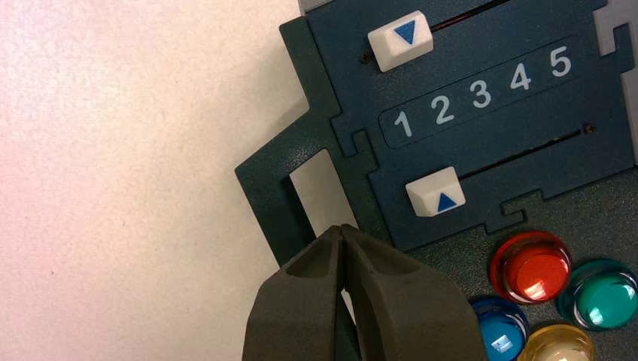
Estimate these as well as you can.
Would you say the surface at <530, 87> is behind the surface at <97, 21>, depth-wise, from the camera's view?
A: No B: Yes
A

What's the range from the camera to the slider panel located at <481, 90>?
A: 0.06 m B: 0.11 m
B

Which of the two, the surface at <229, 101> or the surface at <336, 138>, is further from the camera?
A: the surface at <229, 101> B: the surface at <336, 138>
A

Estimate the distance between the camera and the surface at <154, 78>.
A: 0.19 m B: 0.10 m
A

Looking at this photo, is the surface at <227, 313> or the surface at <438, 222> farther from where the picture was taken?
A: the surface at <438, 222> B: the surface at <227, 313>
B

